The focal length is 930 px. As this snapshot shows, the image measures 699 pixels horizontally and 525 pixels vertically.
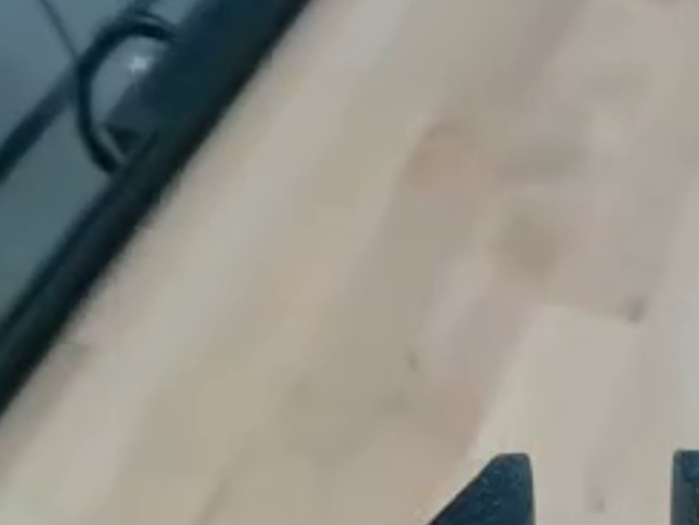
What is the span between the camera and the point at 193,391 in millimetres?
428

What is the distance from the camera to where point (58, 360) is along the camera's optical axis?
18.11 inches

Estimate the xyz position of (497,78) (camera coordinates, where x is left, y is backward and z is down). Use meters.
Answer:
(-0.080, -0.497, -0.098)

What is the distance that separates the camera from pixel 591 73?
483 millimetres

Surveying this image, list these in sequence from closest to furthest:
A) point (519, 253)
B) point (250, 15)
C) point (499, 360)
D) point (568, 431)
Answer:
point (568, 431), point (499, 360), point (519, 253), point (250, 15)

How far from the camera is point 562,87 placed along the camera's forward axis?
48.1 cm

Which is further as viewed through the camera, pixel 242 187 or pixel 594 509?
pixel 242 187

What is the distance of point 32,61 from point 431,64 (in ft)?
6.362

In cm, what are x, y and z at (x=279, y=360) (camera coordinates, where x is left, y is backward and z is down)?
(3.0, -42.6, 4.4)

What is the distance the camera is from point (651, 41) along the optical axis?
48.5 cm

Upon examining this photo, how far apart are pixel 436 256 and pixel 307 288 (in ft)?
0.204

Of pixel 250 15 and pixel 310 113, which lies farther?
pixel 250 15

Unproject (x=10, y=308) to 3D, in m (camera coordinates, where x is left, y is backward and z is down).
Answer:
(0.155, -0.464, 0.022)

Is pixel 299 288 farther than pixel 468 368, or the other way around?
pixel 299 288

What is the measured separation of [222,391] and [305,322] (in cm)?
4.8

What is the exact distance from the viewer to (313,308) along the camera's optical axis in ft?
1.435

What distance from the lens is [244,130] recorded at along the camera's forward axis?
52.1 cm

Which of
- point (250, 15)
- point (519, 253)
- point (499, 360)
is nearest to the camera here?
point (499, 360)

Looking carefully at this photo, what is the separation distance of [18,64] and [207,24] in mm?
1862

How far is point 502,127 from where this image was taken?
47.5 cm

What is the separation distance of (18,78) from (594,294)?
206.2 centimetres

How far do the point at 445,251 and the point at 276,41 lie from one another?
19.0 cm

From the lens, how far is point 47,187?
197.5cm
